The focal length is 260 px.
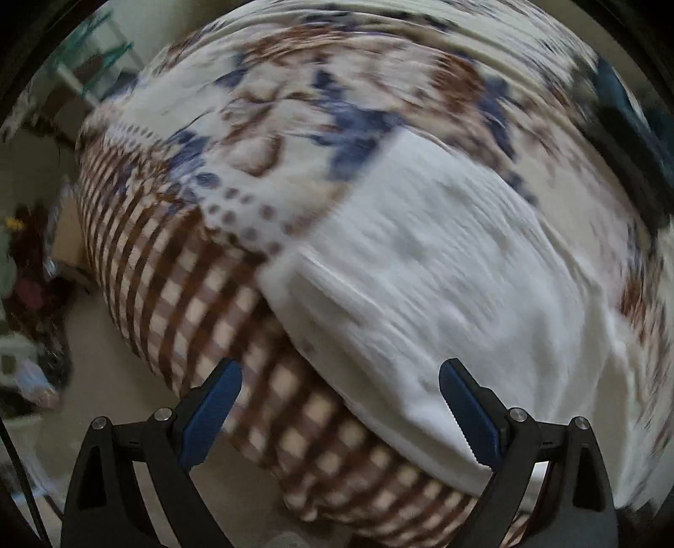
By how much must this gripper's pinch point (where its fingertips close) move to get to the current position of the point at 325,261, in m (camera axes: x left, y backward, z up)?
(0.008, -0.020, 0.049)

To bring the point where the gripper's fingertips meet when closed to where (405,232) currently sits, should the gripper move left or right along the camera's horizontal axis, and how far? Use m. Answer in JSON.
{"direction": "right", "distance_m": 0.041}

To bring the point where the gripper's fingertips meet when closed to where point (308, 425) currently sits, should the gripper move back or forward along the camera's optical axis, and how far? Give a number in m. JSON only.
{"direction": "forward", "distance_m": 0.043}

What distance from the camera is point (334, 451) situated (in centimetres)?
16.9

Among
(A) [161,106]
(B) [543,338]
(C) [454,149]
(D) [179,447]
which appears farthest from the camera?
(A) [161,106]

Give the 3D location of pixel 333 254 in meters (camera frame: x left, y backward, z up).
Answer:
(0.004, -0.152, 0.018)

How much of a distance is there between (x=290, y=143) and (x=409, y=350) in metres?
0.209

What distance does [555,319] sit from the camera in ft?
0.467

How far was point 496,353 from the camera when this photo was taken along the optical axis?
146 mm

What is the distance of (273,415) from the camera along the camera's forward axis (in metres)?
0.178

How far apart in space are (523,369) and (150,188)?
0.418 meters

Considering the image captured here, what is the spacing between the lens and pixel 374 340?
0.475 feet

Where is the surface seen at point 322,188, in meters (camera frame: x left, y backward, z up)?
(0.015, -0.203, 0.080)

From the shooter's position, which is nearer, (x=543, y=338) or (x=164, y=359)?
(x=543, y=338)

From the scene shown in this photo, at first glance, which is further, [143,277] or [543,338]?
[143,277]

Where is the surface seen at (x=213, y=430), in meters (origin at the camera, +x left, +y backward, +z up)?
(0.046, -0.074, -0.053)

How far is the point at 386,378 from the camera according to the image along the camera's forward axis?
0.476 feet

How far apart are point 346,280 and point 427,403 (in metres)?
0.093

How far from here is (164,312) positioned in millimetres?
203

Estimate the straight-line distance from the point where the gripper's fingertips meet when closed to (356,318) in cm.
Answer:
2.4

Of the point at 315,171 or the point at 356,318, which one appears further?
the point at 315,171

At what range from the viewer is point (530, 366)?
0.143 meters

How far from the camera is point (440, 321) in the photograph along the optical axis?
151 mm

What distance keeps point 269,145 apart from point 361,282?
0.175 m

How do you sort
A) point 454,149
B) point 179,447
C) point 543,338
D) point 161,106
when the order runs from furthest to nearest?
1. point 161,106
2. point 454,149
3. point 543,338
4. point 179,447

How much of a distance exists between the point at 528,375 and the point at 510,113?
0.941ft

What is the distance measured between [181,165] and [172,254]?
0.390ft
